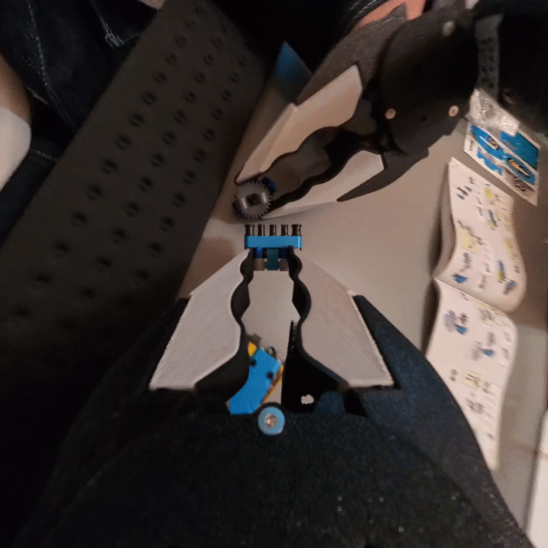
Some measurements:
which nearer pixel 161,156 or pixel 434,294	Pixel 161,156
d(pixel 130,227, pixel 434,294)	31.8 cm
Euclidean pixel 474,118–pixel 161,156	41.1 cm
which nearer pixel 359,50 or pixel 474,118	Pixel 359,50
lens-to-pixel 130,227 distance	16.0 cm
